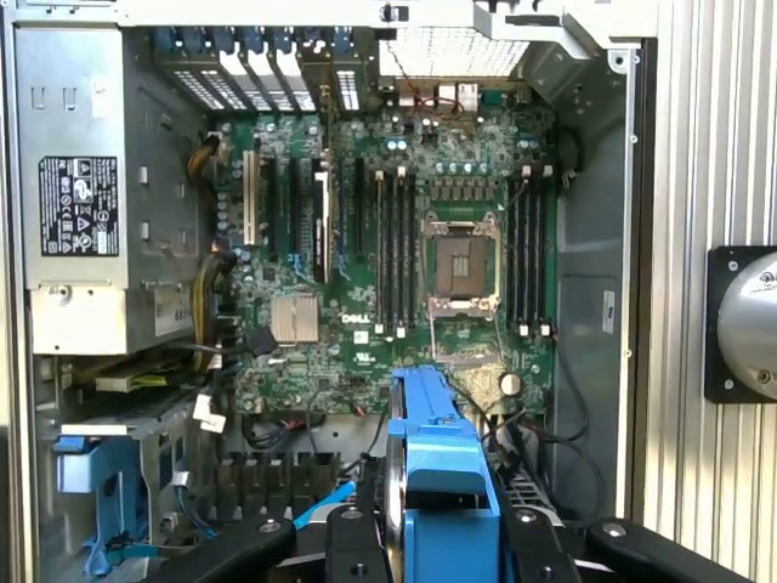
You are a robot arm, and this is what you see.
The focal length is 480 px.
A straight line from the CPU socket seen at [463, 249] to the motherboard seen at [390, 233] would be 71 mm long.
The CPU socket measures 73 mm across.
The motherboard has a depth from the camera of 451 mm.
